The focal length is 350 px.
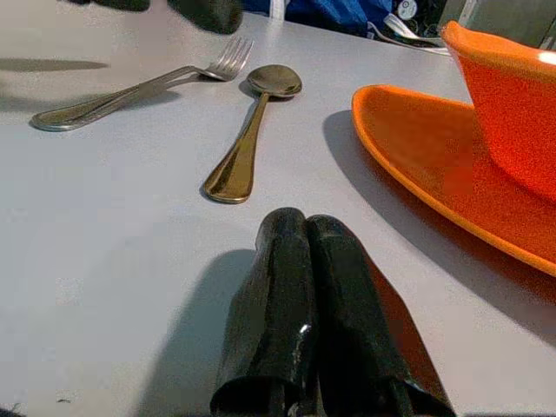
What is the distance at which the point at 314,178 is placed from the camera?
159 millimetres

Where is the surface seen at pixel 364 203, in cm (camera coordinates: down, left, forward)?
(-0.1, -3.7, 14.8)

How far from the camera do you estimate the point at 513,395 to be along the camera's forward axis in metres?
0.084

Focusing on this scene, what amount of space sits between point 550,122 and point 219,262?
0.455ft

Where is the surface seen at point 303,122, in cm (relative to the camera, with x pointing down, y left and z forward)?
(-5.0, -1.6, 21.5)

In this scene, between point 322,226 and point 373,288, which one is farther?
point 322,226

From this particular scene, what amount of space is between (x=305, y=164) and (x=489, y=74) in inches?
3.44

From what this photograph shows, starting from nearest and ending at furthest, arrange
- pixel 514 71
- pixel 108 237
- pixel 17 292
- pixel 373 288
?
pixel 373 288 < pixel 17 292 < pixel 108 237 < pixel 514 71

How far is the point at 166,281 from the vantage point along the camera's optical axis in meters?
0.098

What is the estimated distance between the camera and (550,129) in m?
0.140

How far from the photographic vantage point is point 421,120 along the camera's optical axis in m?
0.223

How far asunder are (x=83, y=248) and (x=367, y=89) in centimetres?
18.9

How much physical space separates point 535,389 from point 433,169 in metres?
0.113

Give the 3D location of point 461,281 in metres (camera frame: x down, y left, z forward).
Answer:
(0.025, -0.061, 0.115)

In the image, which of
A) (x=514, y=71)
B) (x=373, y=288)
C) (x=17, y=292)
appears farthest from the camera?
(x=514, y=71)

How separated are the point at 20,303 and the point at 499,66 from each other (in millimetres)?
180

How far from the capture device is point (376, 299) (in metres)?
0.065

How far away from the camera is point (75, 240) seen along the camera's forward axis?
0.106 m

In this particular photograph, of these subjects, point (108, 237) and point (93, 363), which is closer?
point (93, 363)

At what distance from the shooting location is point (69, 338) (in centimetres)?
8.0

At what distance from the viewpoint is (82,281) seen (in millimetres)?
93

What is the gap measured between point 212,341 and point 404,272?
6.6cm
